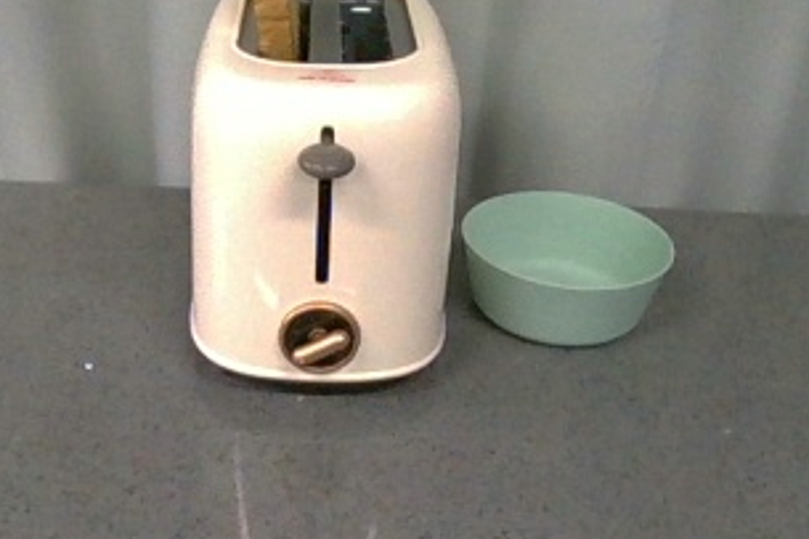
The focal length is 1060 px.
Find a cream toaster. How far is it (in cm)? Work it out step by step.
Location: (324, 152)
Edge pixels: (192, 180), (454, 180)
Size in pixels = 454 − 192 = 262 px
Real size ≈ 12.3 cm
Distance = focal length × real size ÷ size in pixels = 1060 × 12.3 ÷ 262 = 49.8 cm
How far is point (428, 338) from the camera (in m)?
0.542
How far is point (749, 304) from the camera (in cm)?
64.3
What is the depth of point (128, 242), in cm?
70.6
